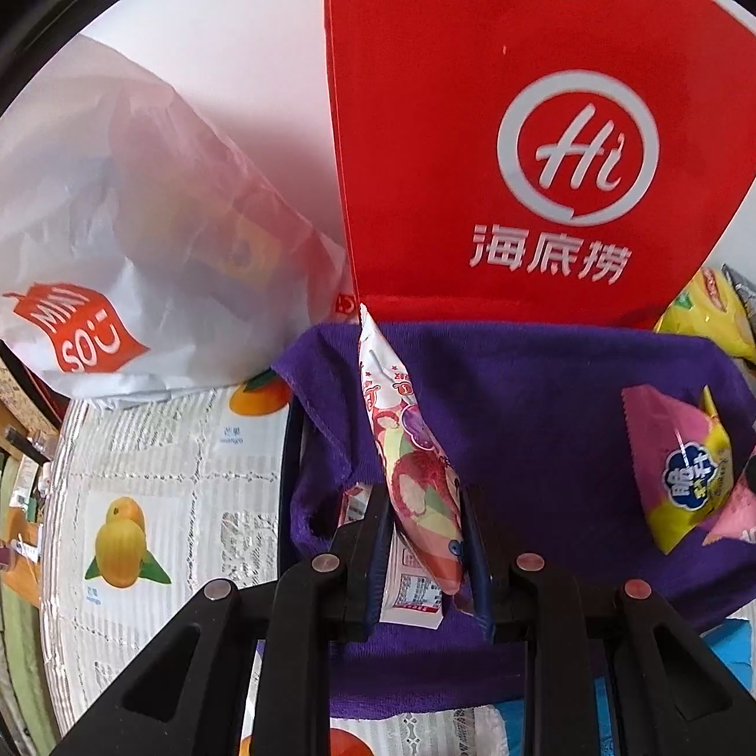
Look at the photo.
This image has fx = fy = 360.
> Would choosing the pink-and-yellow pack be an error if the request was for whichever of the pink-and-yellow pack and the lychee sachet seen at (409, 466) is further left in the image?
yes
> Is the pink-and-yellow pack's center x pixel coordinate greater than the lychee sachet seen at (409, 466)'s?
yes
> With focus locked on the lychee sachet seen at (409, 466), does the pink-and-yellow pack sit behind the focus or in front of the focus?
behind the focus
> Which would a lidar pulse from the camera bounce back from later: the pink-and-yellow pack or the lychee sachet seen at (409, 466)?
the pink-and-yellow pack
